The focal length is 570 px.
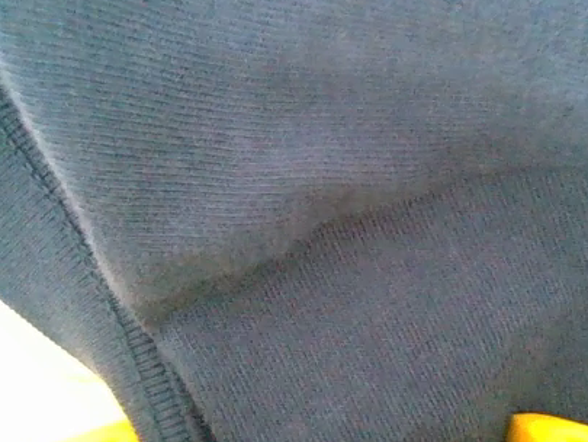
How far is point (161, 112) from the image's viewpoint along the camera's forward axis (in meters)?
0.072

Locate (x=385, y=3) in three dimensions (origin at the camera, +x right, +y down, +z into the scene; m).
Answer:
(0.012, -0.028, 0.072)

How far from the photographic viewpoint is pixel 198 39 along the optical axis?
2.78 inches

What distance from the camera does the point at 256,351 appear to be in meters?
0.077

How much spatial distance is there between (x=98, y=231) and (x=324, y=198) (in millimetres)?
30

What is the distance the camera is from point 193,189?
7.4cm

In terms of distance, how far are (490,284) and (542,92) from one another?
0.028m

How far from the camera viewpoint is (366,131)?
0.080 metres

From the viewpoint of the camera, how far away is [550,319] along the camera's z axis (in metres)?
0.082

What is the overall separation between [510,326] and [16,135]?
7.3 centimetres

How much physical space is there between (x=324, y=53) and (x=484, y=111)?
0.024 meters

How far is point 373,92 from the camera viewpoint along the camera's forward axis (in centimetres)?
7.8

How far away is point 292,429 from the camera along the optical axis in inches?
3.02

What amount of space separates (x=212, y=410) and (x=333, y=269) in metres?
0.025

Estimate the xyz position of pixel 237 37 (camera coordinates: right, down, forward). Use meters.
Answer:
(-0.007, -0.023, 0.071)

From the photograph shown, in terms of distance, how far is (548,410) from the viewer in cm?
8.7

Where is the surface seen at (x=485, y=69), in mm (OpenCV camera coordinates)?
(26, -21, 76)
